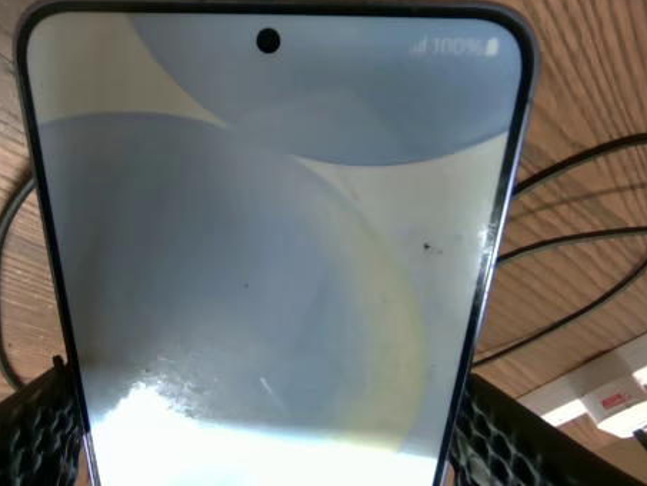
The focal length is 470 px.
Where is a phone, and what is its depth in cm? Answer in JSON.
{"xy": [276, 140], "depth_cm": 6.8}
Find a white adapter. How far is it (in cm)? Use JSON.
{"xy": [600, 390], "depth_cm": 40.6}
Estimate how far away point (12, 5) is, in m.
0.13
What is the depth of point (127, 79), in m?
0.07
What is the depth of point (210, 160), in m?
0.07
